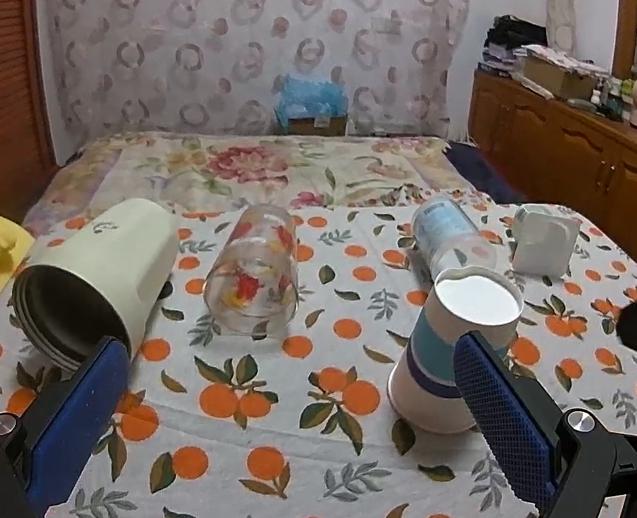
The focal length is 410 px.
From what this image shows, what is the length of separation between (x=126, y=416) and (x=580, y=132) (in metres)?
1.796

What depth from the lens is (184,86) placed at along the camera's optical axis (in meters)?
1.937

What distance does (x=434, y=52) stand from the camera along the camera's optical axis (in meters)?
1.985

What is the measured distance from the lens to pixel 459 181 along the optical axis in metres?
1.274

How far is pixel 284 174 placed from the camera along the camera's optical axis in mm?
1211

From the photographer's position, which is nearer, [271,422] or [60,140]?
[271,422]

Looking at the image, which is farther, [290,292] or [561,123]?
[561,123]

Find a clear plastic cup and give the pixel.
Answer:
(451,237)

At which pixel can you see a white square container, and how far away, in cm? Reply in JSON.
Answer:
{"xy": [543, 237], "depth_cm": 35.4}

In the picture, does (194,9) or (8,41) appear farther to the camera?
(194,9)

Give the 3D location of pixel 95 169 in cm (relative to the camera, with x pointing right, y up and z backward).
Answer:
(-66.0, 25.8, -105.3)

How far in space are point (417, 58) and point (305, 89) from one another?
0.657 metres

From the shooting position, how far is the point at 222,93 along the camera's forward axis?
1.998 meters

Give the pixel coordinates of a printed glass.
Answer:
[253,283]

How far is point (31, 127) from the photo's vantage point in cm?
98.1

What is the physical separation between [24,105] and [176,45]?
1.106 m

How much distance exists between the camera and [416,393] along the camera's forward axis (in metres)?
0.227

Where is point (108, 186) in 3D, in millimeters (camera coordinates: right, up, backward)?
(-574, 192, -991)

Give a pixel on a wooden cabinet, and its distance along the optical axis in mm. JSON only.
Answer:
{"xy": [622, 178], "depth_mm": 1182}

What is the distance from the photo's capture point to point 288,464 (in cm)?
20.8

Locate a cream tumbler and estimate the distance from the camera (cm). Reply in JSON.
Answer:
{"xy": [102, 283], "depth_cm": 20.5}

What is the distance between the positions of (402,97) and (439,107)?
24.0 centimetres
